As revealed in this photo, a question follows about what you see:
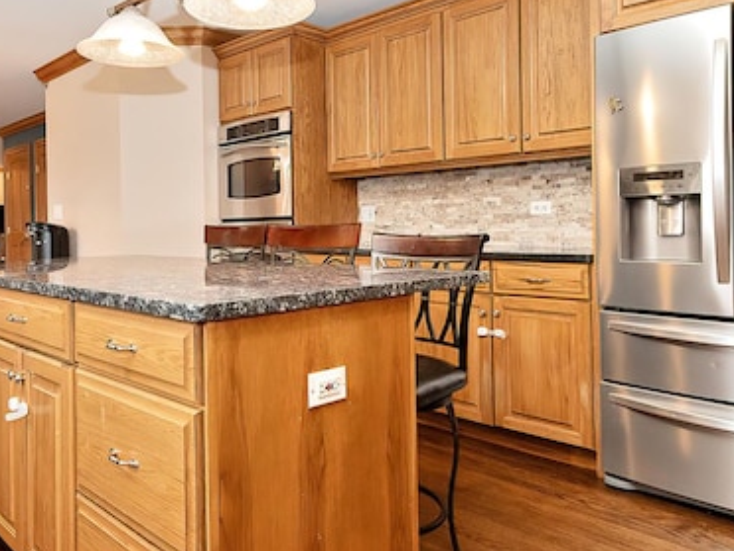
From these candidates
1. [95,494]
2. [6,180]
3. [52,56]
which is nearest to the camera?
[95,494]

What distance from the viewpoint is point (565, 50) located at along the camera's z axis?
291 cm

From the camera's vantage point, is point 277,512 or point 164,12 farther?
point 164,12

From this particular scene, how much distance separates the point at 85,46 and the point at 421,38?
1973mm

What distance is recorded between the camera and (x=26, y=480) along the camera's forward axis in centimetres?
160

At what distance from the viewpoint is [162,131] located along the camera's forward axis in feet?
13.7

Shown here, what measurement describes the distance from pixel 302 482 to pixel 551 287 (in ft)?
5.99

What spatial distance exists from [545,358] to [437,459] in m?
0.64

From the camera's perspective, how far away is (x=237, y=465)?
3.64 ft

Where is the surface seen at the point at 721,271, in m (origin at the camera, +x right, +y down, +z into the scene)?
(1.18, -0.02, 2.29)

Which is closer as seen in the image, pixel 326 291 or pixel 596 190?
pixel 326 291

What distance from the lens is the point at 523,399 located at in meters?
2.88

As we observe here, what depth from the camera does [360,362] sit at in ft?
4.38

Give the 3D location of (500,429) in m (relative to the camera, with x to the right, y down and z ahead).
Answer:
(0.60, 0.71, 3.03)

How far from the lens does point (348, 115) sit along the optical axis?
375 cm

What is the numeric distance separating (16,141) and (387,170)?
17.9ft

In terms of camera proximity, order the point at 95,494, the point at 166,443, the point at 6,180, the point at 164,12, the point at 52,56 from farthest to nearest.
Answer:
1. the point at 6,180
2. the point at 52,56
3. the point at 164,12
4. the point at 95,494
5. the point at 166,443

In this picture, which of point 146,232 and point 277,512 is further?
point 146,232

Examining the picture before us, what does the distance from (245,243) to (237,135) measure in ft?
5.18

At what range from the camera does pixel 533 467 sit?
9.27 ft

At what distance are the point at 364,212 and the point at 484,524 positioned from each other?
7.66 ft

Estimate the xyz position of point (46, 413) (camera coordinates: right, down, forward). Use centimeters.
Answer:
(-80, 34, 148)

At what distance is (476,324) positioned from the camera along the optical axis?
2989 mm
